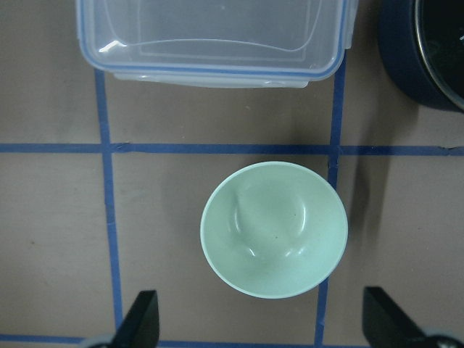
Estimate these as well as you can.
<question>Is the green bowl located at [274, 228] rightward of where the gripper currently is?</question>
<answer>Yes</answer>
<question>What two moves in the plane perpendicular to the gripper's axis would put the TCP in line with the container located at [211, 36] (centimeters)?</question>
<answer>3.4 cm left / 17.0 cm up</answer>
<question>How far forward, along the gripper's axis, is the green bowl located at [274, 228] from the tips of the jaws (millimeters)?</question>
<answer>200 mm</answer>
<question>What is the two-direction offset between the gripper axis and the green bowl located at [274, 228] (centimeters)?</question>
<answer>3.1 cm right / 2.2 cm down</answer>
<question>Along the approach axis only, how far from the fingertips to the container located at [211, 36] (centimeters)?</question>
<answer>18.0 cm</answer>
